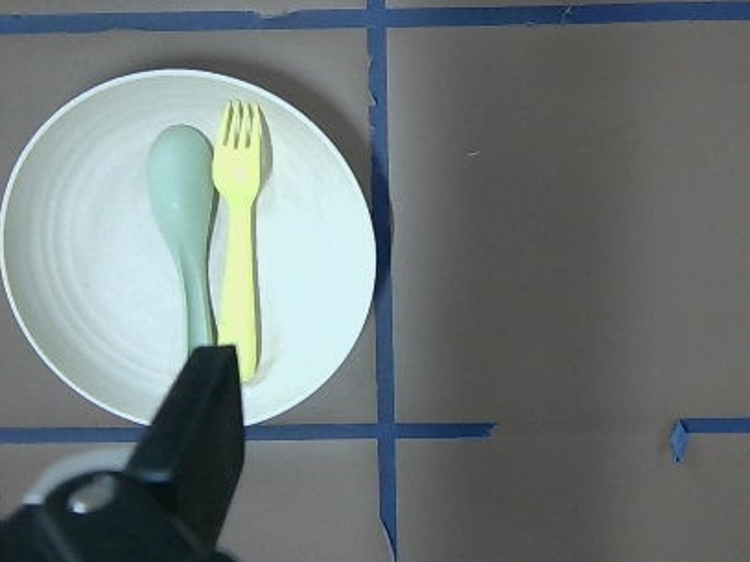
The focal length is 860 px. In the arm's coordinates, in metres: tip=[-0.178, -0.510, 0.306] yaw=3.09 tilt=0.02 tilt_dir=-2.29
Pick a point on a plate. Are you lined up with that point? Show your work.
Plate: at (80, 255)
Where the gripper would land: (461, 125)
Offset right in the image ≈ -0.211 m
Offset up in the image ≈ -0.070 m
Image right, in the arm's axes = (cos(yaw), sin(yaw)) = (cos(3.09), sin(3.09)) = (-0.999, 0.052)
Image up, in the arm's axes = (-sin(yaw), cos(yaw)) = (-0.052, -0.999)
Move = offset right × image right + offset up × image up = -0.211 × (-0.999, 0.052) + (-0.070) × (-0.052, -0.999) = (0.214, 0.059) m
New position = tip + move = (-0.178, -0.510) + (0.214, 0.059) = (0.036, -0.451) m
Length of the move = √(0.214² + 0.059²) = 0.222 m
Lined up (within 0.02 m)? 0.222 ≥ 0.02, so no
